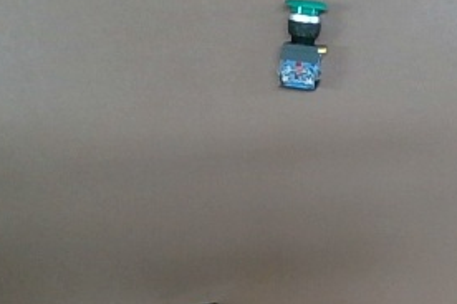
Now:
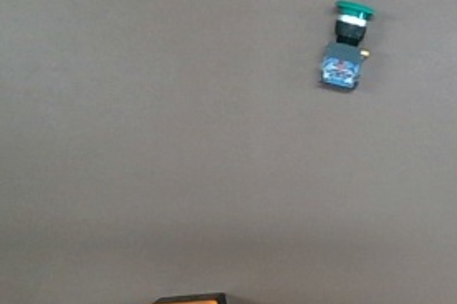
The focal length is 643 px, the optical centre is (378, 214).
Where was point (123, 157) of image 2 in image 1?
[96, 182]
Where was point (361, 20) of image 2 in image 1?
[314, 17]
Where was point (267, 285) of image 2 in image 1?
[257, 291]
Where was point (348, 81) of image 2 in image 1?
[308, 82]
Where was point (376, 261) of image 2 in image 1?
[362, 257]
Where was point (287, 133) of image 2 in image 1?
[255, 139]
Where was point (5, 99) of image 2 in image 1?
out of view
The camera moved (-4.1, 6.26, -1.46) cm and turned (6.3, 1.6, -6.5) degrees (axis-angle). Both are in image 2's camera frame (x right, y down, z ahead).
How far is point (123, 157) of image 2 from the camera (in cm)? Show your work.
In image 1: (96, 182)
Lens distortion: small
With the camera's turn undone = (96, 182) rotated by (-6.3, -1.6, 6.5) degrees = (76, 220)
Disparity in y = 220 - 157 = 63 px
Pixels from centre = 220 - 214 = 6 px
Depth = (focal length * move down - pixels from centre * move ahead) / disparity = (643 * 6.26 - 6 * (-1.46)) / 63 = (4025.18 - (-8.76)) / 63 = 4033.94 / 63 = 64.0 cm
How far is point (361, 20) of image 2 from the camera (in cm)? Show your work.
In image 1: (314, 17)
Lens distortion: small
With the camera's turn undone = (314, 17) rotated by (-6.3, -1.6, 6.5) degrees = (316, 85)
Disparity in y = 85 - 20 = 65 px
Pixels from centre = 85 - 214 = -129 px
Depth = (focal length * move down - pixels from centre * move ahead) / disparity = (643 * 6.26 - (-129) * (-1.46)) / 65 = (4025.18 - 188.34) / 65 = 3836.84 / 65 = 59.0 cm
